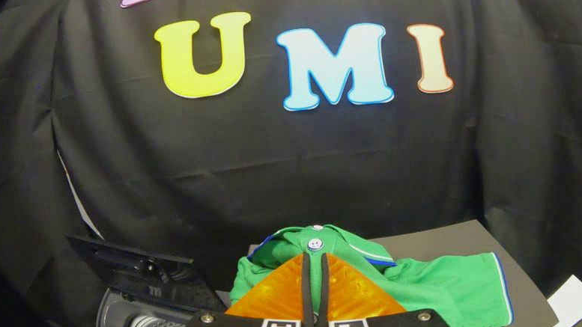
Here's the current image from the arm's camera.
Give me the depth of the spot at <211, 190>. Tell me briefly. The depth of the spot at <211, 190> is 81.7 cm.
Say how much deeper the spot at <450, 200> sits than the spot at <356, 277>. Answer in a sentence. Behind the spot at <356, 277>, at a greater camera distance, sits the spot at <450, 200>, by 76.1 cm.
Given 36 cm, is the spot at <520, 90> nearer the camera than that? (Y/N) N
